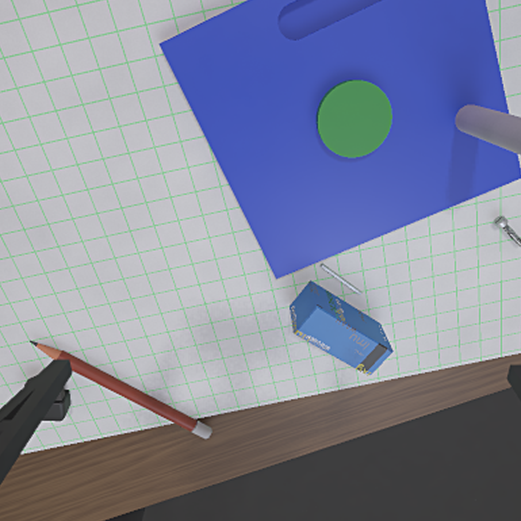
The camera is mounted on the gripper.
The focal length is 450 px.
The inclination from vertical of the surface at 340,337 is 90°.
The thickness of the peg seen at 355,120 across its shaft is 0.04 meters.
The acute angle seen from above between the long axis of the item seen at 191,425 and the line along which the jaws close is 39°.
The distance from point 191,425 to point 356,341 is 0.14 meters.
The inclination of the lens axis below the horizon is 64°.
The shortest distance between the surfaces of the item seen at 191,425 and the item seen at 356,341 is 0.12 meters.
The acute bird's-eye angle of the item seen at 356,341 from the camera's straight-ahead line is 53°.
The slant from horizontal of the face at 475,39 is 0°.
